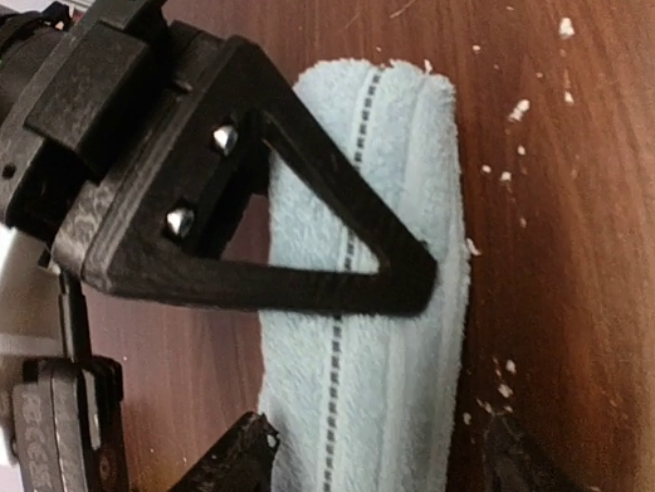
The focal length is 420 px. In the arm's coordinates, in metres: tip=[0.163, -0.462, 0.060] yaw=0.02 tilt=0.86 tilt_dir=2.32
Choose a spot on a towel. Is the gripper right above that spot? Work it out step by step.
Towel: pixel (358, 388)
Spot straight below the gripper: (387, 432)
Error right in the image ≈ -0.006 m
Error up in the image ≈ 0.012 m
Image right, in the arm's axes = (cos(yaw), sin(yaw)) = (cos(0.02), sin(0.02)) = (1.000, 0.020)
Image up, in the arm's axes = (-sin(yaw), cos(yaw)) = (-0.020, 1.000)
Move = error right · image right + error up · image up = -0.006 · (1.000, 0.020) + 0.012 · (-0.020, 1.000) = (-0.006, 0.012) m
Goal = tip + move = (0.163, -0.462) + (-0.006, 0.012) = (0.157, -0.450) m
Distance to move = √((-0.006)² + 0.012²) = 0.013 m
Lined up (within 0.02 m)? 0.013 < 0.02, so yes
